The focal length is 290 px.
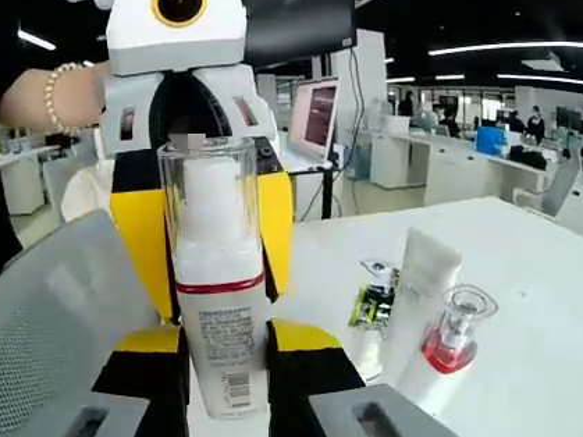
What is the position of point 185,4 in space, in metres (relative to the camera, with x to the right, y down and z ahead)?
(-0.046, -0.105, 0.109)

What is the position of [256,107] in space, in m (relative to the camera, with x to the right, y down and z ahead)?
(-0.016, -0.056, 0.142)

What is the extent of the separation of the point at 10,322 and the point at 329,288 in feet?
1.44

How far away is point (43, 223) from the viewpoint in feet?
7.70

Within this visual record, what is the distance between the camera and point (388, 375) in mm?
237

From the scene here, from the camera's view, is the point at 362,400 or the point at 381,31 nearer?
the point at 362,400

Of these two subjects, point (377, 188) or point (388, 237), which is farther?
point (377, 188)

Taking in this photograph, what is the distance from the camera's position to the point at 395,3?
319.2 centimetres

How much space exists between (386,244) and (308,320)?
1.041 ft

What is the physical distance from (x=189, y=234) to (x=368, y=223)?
0.71m

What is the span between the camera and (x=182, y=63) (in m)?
0.14

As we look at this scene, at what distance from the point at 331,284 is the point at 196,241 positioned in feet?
1.42

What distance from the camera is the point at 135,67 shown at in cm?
12.4

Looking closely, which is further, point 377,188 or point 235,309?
point 377,188

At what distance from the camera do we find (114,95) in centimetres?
12.0

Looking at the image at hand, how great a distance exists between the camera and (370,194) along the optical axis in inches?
141.87

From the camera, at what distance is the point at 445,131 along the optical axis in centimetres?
407.4
